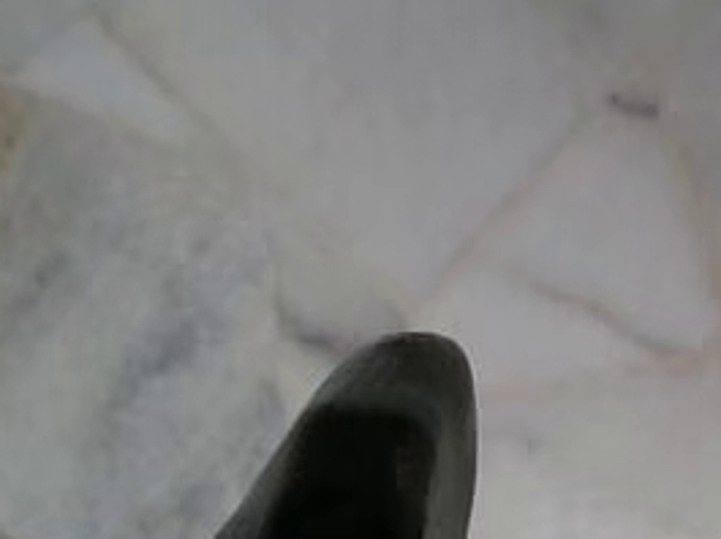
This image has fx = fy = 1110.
Question: Tell me the distance from the viewpoint to the spot at (662, 377).
[A] 37 cm [B] 63 cm
Answer: B

Question: Tell me the distance from the viewpoint to the spot at (333, 213).
[A] 71 cm [B] 35 cm [C] 18 cm
Answer: A

Question: Tell me the distance from the viewpoint to the spot at (115, 423).
[A] 33 cm [B] 51 cm [C] 78 cm [D] 119 cm
Answer: C

Question: Tell me the distance from the viewpoint to the spot at (689, 23).
[A] 61 cm [B] 28 cm [C] 13 cm [D] 132 cm
Answer: A

Question: Tell me the distance from the viewpoint to the spot at (597, 186).
[A] 64 cm [B] 210 cm [C] 116 cm [D] 380 cm
Answer: A

Question: Tell me the distance from the viewpoint to the spot at (349, 58).
[A] 42 cm [B] 70 cm
Answer: B

Question: Estimate the distance from the camera to the spot at (540, 371).
[A] 140 cm [B] 66 cm
Answer: B

